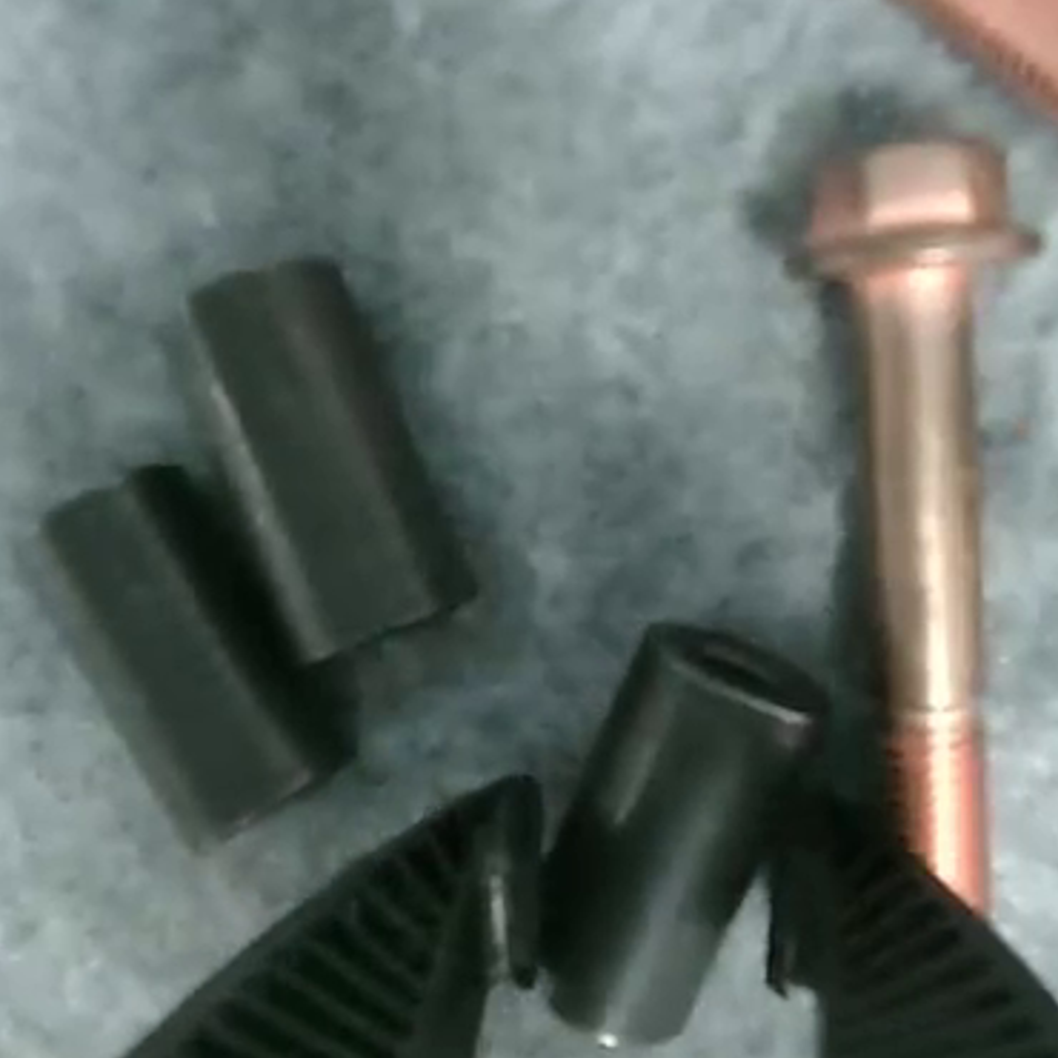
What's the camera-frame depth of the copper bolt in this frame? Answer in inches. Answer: 4.1 inches
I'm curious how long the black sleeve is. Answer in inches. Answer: 1.4 inches
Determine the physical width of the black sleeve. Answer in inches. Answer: 0.7 inches
